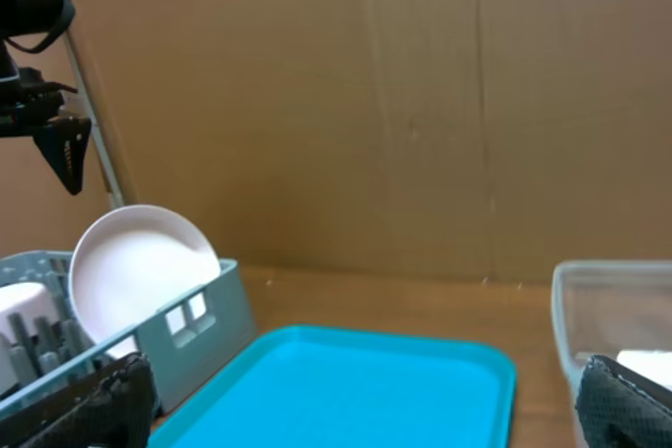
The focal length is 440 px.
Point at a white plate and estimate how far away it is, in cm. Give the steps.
Position in the image: (145, 257)
Edges: (70, 300), (194, 225)
Size in pixels = √((194 − 70)² + (300 − 225)²) = 145 px
Actual size ≈ 16.6 cm
Distance from the camera = focal length × actual size / size in pixels = 440 × 16.6 / 145 = 50.4 cm
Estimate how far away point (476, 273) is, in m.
0.659
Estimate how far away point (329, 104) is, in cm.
67.0
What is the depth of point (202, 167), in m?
0.824
